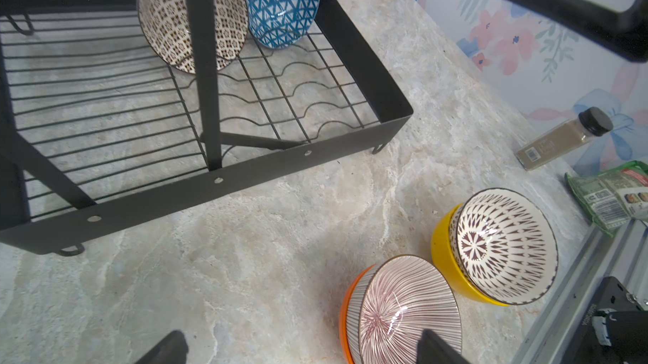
- If the image is split into two equal columns numbered 0 and 1 from the left, which holds the white lattice bowl at column 502, row 246, column 0 or column 1?
(a) column 1
(b) column 0
- a
- Would taping a card over the left half of the image leave the white lattice bowl at column 502, row 246 mostly uncovered?
(a) yes
(b) no
- a
